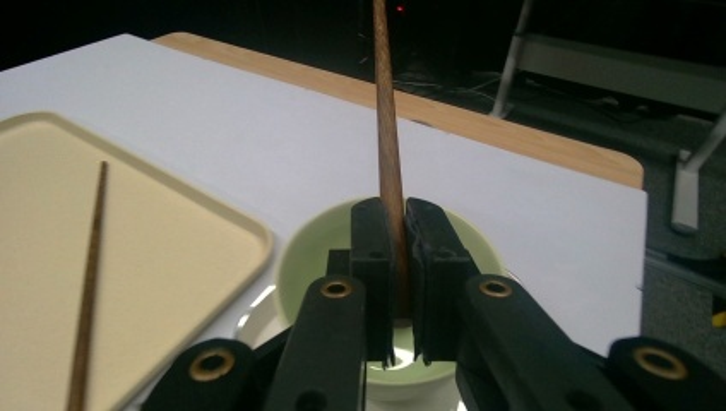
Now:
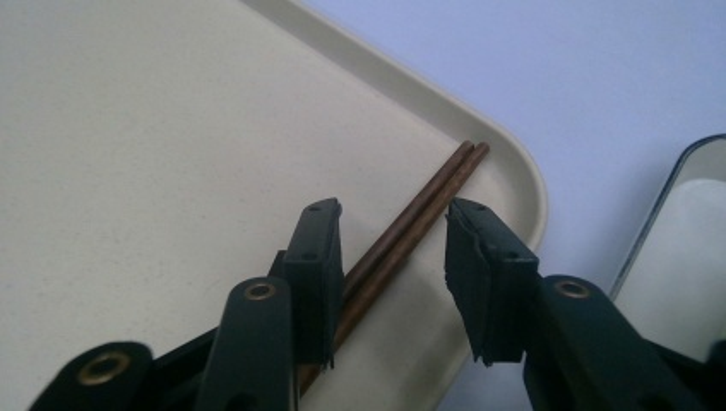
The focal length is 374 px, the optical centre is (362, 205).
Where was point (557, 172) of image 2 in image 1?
hidden
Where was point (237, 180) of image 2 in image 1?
[138, 258]
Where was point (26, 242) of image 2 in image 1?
[34, 293]
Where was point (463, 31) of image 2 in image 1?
[267, 181]
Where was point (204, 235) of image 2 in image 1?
[119, 281]
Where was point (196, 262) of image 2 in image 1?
[112, 293]
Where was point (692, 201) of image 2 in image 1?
hidden
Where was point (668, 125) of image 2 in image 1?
hidden
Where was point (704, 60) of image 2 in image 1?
hidden
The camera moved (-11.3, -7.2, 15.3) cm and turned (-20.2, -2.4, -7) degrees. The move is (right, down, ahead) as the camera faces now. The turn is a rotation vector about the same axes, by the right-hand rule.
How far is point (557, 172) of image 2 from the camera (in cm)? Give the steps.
Same point in image 1: hidden, so can't triangulate
Depth by eye ≈ 14.4 cm
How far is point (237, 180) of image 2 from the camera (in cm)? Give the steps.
Same point in image 1: (138, 258)
Lens distortion: small
With the camera's turn undone = (138, 258) rotated by (20.2, 2.4, 7) degrees = (157, 98)
Parallax in y = 98 - 180 = -82 px
Pixels from centre = 98 - 205 = -107 px
Depth = (focal length · move down - pixels from centre · move ahead) / parallax = (374 · (-7.2) - (-107) · 15.3) / (-82) = (-2692.8 - (-1637.1)) / (-82) = -1055.7 / (-82) = 12.9 cm
